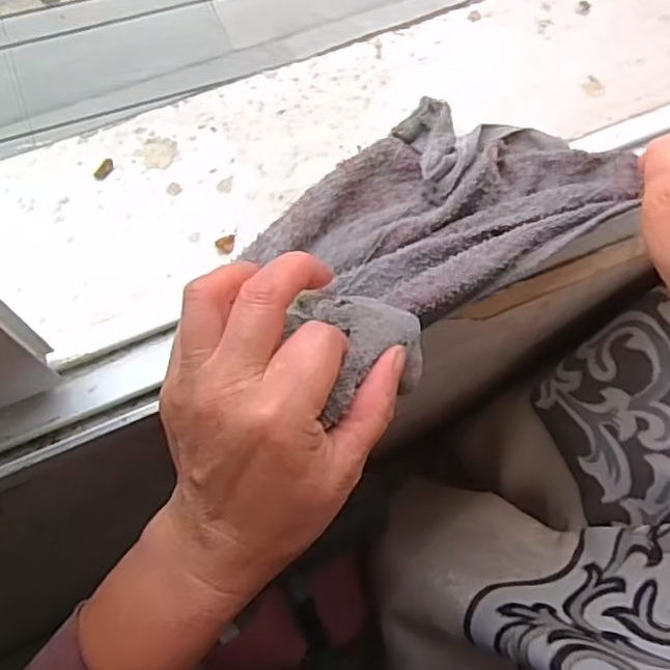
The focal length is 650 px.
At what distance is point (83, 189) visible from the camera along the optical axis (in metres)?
0.403

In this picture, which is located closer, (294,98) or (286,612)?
(294,98)

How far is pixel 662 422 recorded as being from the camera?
57.2 cm

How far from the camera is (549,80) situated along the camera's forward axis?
448mm

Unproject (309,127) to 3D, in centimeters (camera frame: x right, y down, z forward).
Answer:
(-1.7, -13.6, 42.6)

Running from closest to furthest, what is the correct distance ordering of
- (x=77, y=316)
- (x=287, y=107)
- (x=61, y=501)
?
1. (x=77, y=316)
2. (x=287, y=107)
3. (x=61, y=501)

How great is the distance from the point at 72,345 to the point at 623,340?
477 mm

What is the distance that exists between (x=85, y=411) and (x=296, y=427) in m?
0.158

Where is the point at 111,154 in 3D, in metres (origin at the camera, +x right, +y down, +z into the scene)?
(-0.141, -0.115, 0.412)

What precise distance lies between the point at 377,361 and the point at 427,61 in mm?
268

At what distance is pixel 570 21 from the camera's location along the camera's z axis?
18.42 inches

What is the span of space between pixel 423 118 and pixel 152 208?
180 mm

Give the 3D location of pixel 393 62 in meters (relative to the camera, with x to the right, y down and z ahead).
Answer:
(0.040, -0.186, 0.446)

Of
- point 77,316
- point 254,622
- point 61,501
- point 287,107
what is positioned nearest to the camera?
point 77,316

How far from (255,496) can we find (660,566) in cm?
44.1

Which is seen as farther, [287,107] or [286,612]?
[286,612]

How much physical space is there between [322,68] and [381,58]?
0.042 meters

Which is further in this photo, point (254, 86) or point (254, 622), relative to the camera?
point (254, 622)

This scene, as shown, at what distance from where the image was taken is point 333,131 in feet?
1.397

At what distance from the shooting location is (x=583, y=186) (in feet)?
1.261

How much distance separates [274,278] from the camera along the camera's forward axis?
258 mm

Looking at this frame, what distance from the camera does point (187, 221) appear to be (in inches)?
15.68

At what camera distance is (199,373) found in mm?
254
